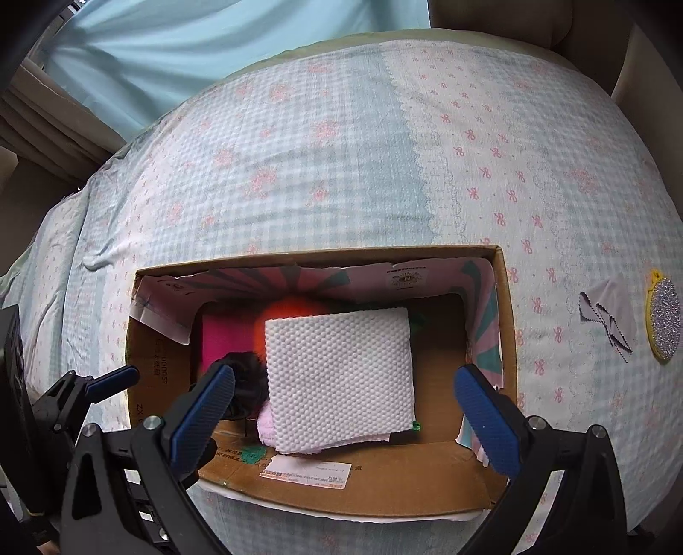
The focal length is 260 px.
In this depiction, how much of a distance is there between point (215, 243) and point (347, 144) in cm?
21.2

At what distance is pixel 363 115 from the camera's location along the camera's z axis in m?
0.30

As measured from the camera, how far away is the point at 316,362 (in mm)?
179

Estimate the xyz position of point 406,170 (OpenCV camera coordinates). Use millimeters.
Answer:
(71, -138, 268)

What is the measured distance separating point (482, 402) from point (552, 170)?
320 millimetres

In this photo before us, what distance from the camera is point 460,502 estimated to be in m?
0.11

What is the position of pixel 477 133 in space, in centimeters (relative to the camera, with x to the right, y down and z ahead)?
(17.0, -20.1, 25.5)

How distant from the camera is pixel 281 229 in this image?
0.29m

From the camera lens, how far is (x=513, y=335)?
12.3 centimetres

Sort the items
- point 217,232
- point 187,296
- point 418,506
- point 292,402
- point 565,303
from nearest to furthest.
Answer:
point 418,506, point 292,402, point 565,303, point 187,296, point 217,232

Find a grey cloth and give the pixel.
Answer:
(608, 316)

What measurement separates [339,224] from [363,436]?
207 mm

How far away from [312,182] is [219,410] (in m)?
0.27

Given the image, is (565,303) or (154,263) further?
(154,263)

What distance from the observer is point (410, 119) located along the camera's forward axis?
28.2cm

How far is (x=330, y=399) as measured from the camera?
0.18m

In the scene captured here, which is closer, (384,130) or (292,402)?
(292,402)

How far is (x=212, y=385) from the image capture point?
8.9 cm
